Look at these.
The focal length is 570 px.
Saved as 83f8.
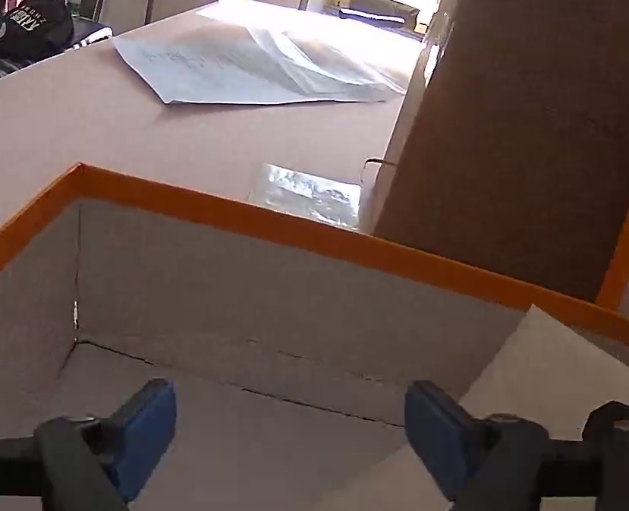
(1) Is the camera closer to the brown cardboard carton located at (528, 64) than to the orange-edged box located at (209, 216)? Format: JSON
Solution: {"result": false}
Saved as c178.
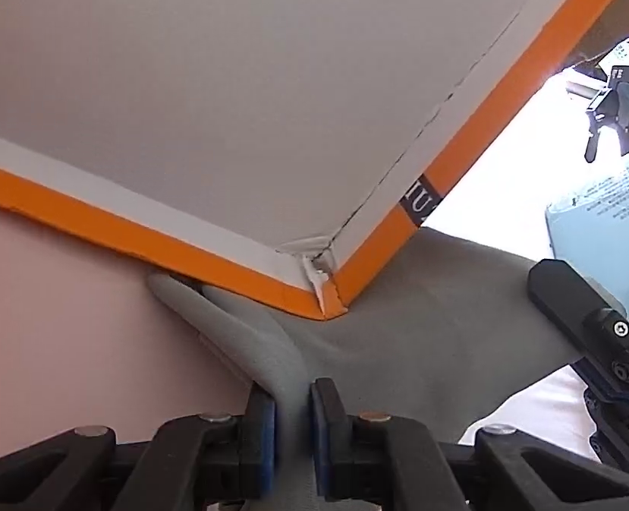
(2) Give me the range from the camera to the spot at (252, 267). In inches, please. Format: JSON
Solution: {"result_in": 8.8}
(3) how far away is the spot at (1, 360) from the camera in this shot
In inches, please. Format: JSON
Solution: {"result_in": 6.3}
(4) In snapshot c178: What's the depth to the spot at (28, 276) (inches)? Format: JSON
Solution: {"result_in": 7.1}
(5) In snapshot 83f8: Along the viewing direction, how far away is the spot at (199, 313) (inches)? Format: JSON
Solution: {"result_in": 9.9}
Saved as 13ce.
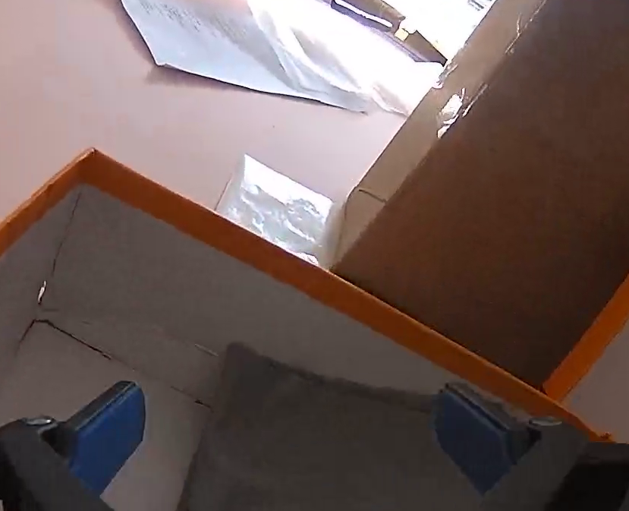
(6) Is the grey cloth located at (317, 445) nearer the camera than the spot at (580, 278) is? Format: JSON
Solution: {"result": true}
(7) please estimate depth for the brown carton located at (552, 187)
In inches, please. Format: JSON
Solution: {"result_in": 12.9}
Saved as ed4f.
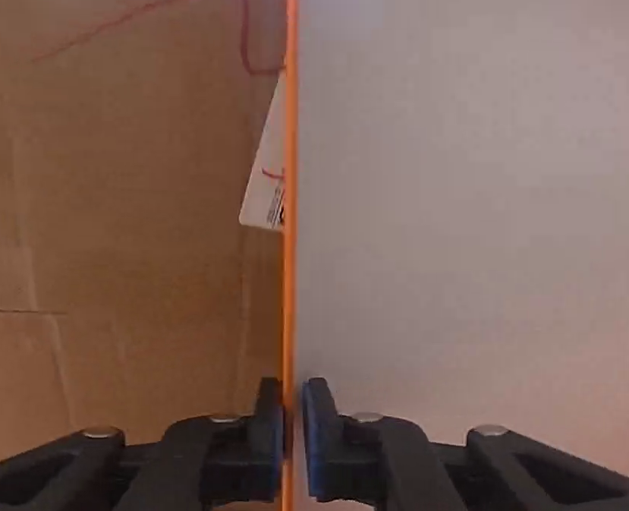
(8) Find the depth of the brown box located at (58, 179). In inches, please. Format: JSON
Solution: {"result_in": 6.2}
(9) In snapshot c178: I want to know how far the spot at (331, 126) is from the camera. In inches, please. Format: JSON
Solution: {"result_in": 8.0}
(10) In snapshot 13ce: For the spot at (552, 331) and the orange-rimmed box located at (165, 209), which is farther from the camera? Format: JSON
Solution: {"result": "spot at (552, 331)"}
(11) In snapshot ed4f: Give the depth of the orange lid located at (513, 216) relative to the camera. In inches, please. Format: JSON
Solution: {"result_in": 6.3}
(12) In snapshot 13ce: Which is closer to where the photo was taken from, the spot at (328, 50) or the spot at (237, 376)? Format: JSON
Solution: {"result": "spot at (237, 376)"}
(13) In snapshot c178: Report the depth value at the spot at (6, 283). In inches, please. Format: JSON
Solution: {"result_in": 6.8}
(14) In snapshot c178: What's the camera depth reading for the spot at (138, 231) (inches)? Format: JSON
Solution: {"result_in": 8.0}
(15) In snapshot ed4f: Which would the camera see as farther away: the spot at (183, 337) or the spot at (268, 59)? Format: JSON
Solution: {"result": "spot at (183, 337)"}
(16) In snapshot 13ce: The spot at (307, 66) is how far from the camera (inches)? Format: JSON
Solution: {"result_in": 26.6}
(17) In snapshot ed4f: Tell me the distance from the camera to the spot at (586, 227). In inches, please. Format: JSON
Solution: {"result_in": 6.5}
